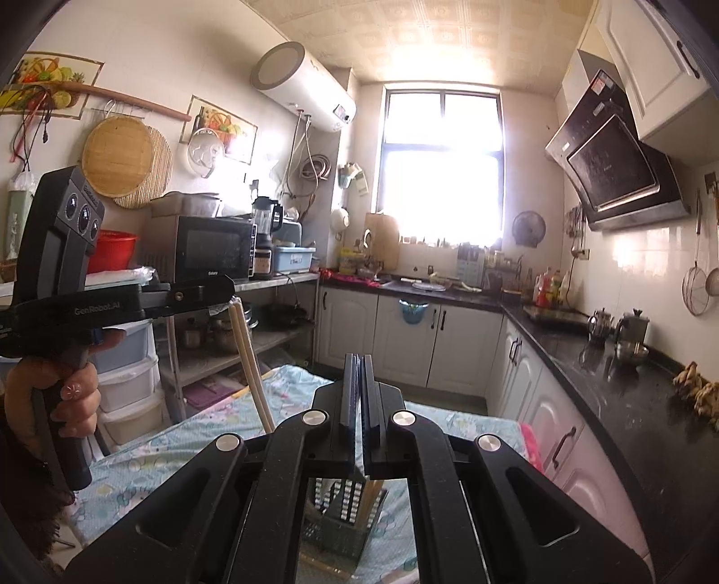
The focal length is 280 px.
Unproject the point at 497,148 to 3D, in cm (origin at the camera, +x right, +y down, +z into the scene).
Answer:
(123.7, -129.7, 196.4)

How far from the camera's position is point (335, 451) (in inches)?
2.73

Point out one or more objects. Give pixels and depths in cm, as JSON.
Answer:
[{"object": "floral-cloth tabletop", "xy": [180, 449], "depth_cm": 40.9}, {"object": "dark slotted utensil basket", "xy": [342, 517], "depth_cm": 32.5}]

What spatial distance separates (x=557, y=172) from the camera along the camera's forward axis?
1.698m

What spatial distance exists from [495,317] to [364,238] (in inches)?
42.32

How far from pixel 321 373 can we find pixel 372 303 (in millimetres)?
615

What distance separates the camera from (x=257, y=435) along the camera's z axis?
1.733 feet

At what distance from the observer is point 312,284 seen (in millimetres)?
1920

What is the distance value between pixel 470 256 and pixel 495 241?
0.264m

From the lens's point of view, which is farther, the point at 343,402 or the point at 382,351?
the point at 382,351

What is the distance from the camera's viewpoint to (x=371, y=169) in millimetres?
2281

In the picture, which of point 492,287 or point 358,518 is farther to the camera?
point 492,287

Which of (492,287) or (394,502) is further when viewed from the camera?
(492,287)

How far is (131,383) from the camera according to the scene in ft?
2.314

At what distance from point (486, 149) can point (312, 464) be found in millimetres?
2622

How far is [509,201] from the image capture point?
1908mm

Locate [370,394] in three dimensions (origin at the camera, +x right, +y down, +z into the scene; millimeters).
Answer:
(5, 35, 94)

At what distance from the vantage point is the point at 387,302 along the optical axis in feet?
5.858
